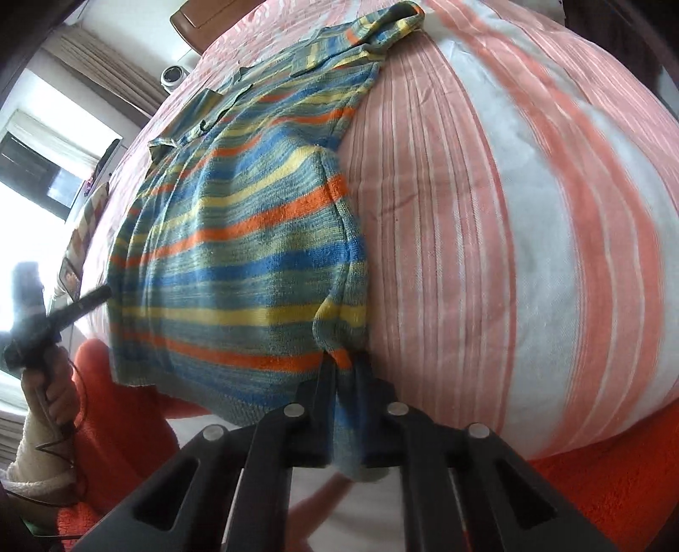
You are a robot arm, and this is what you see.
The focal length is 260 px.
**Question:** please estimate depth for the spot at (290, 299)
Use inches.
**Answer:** I'd estimate 4.5 inches.

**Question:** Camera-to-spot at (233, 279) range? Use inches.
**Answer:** It's roughly 5.2 inches from the lens.

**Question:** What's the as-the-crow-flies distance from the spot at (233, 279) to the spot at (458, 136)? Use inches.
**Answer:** They're about 5.5 inches apart.

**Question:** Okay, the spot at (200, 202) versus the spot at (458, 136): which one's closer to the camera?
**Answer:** The spot at (458, 136), I think.

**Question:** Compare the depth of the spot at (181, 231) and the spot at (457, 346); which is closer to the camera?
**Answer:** Pretty sure it's the spot at (457, 346).

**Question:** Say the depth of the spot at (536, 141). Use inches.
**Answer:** Maybe 3.4 inches.

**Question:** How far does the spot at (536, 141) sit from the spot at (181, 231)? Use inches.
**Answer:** About 9.2 inches apart.

